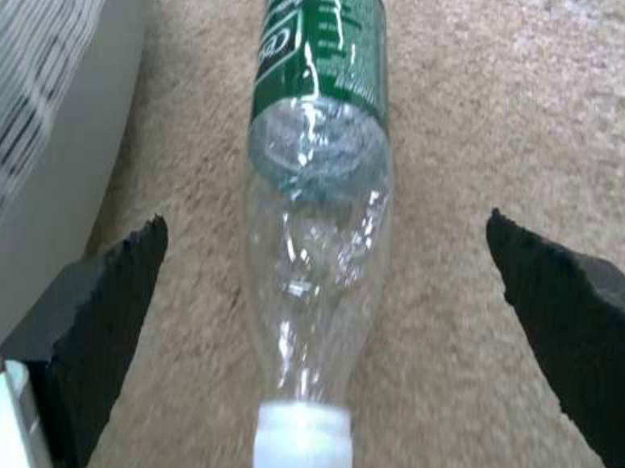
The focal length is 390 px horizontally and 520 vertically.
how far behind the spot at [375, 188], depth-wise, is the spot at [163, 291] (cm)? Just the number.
4.2

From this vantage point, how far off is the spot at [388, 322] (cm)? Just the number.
16.0

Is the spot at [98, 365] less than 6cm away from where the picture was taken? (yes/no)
no

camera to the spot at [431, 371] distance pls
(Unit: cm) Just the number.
15.0

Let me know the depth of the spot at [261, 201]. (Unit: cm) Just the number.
14.1

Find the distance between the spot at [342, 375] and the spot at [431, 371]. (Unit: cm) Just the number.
4.1

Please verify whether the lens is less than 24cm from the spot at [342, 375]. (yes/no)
yes

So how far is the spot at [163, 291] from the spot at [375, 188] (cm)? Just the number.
10.7

